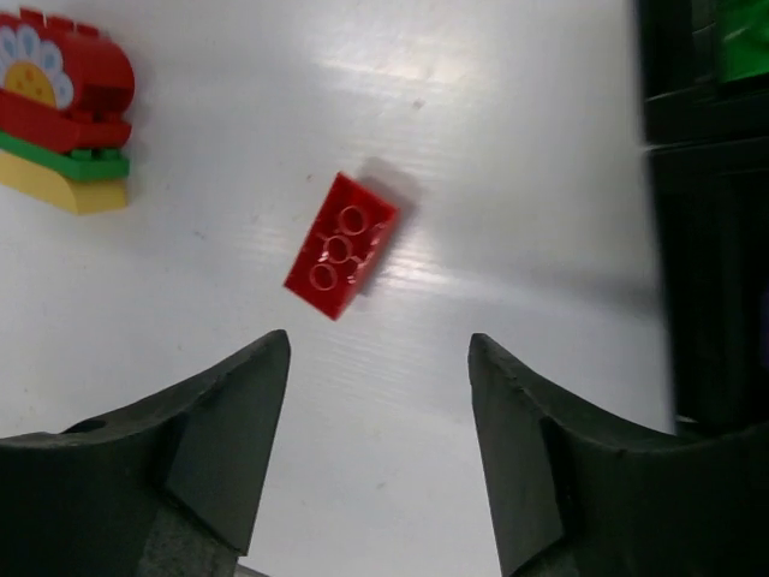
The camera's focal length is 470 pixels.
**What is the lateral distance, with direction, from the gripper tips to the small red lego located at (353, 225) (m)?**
0.014 m left

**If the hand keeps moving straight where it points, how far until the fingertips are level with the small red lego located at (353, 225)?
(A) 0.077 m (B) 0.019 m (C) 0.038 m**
(A)

